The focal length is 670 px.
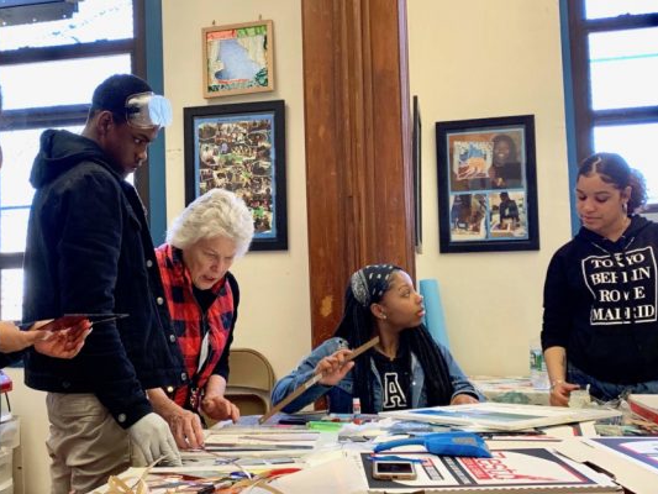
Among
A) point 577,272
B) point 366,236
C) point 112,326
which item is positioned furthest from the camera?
point 366,236

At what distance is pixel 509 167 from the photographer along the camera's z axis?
299 centimetres

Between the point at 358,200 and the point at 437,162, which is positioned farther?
the point at 437,162

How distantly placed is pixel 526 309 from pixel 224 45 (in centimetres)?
173

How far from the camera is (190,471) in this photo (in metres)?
0.94

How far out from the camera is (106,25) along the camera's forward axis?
3173 millimetres

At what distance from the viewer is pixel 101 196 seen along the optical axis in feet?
3.94

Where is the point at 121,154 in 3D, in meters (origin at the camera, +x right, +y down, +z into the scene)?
(-0.41, -0.18, 1.33)

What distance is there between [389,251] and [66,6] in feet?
6.88

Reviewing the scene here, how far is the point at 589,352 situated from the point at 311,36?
1320mm

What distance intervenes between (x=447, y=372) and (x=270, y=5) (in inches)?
60.5

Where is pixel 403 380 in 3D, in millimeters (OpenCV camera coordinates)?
(206, 372, 1857)

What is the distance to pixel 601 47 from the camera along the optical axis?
3.18m

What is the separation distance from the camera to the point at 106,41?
10.3 ft

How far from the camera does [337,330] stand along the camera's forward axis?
1994mm

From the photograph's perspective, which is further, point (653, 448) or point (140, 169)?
point (140, 169)

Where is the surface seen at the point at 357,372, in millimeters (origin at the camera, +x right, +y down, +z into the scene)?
(78, 345, 1839)

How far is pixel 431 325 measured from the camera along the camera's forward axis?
280cm

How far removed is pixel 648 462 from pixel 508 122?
2.37 m

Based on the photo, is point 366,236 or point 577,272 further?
point 366,236

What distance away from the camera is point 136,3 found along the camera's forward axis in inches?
121

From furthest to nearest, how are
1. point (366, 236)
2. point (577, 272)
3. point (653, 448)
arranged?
1. point (366, 236)
2. point (577, 272)
3. point (653, 448)

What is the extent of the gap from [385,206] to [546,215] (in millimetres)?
1110
